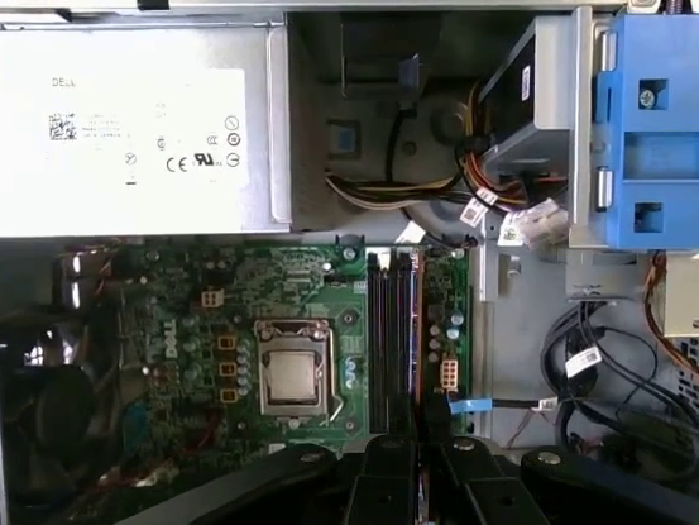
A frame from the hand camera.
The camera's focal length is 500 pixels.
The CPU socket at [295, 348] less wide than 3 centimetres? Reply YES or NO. NO
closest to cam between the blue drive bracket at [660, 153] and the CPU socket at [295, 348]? blue drive bracket
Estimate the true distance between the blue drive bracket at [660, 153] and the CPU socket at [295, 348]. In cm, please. 24.1
